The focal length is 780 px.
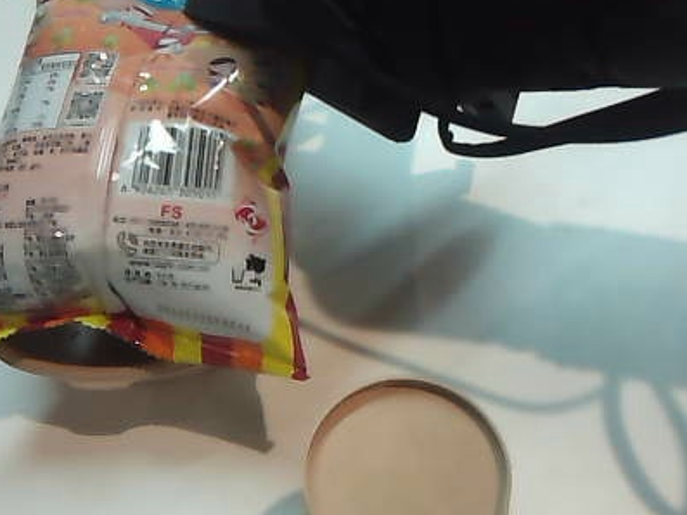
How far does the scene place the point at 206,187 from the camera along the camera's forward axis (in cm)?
25.0

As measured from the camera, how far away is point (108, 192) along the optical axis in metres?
0.25

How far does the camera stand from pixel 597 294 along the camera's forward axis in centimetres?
33.1

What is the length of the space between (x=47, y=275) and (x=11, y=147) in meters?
0.05

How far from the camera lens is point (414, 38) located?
0.778 ft

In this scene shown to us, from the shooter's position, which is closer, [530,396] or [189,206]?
[189,206]

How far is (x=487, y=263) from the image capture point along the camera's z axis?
0.34 m

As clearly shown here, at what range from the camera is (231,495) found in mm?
296

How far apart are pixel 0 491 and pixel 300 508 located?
12.1 cm

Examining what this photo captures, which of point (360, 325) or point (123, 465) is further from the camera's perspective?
point (360, 325)

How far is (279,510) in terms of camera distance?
292 millimetres

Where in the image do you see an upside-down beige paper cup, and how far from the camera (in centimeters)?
[404, 507], 19.6 centimeters

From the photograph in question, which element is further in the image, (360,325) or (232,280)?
(360,325)

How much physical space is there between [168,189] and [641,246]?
204 millimetres

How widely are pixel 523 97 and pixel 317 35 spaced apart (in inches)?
6.78

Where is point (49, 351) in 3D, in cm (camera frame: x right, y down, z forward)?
(-10.8, 3.5, 28.2)

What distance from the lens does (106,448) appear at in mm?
309

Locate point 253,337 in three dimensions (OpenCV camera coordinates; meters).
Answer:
(-0.029, 0.026, 0.253)
